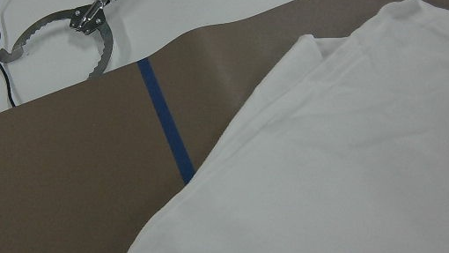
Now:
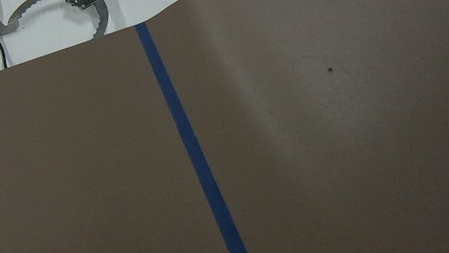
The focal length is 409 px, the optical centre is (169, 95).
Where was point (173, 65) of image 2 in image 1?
[177, 107]
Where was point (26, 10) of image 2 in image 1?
[31, 36]
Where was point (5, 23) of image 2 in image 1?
[9, 50]
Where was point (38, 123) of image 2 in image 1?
[38, 172]
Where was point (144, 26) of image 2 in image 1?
[147, 62]
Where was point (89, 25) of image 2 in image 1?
[94, 50]
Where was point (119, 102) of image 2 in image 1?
[120, 149]
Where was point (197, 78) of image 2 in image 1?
[202, 122]
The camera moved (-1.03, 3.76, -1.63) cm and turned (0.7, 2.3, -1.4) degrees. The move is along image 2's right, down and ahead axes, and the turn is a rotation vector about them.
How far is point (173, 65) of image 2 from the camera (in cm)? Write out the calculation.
In image 1: (177, 107)
Lens distortion: small
With the camera's turn undone = (177, 107) rotated by (-0.7, -2.3, 1.4) degrees = (160, 112)
Parallax in y = 112 − 65 = 47 px
Pixels from centre = 112 − 95 = 17 px
Depth = (focal length × move down − pixels from centre × move ahead) / parallax = (409 × 3.76 − 17 × (-1.63)) / 47 = (1537.84 − (-27.71)) / 47 = 1565.55 / 47 = 33.3 cm
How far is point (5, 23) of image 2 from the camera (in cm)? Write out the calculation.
In image 1: (9, 50)
Lens distortion: small
With the camera's turn undone = (9, 50) rotated by (-0.7, -2.3, 1.4) degrees = (-9, 50)
Parallax in y = 50 − 23 = 27 px
Pixels from centre = 50 − 95 = -45 px
Depth = (focal length × move down − pixels from centre × move ahead) / parallax = (409 × 3.76 − (-45) × (-1.63)) / 27 = (1537.84 − 73.35) / 27 = 1464.49 / 27 = 54.2 cm
